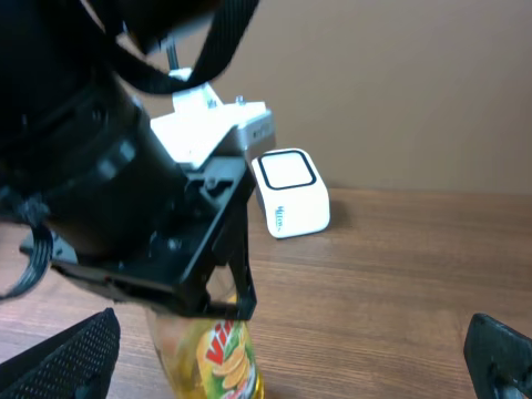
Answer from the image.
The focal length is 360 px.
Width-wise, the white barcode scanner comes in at 9.2 cm.
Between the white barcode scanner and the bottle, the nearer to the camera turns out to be the bottle.
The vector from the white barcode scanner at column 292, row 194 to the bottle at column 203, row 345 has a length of 30.4 cm.
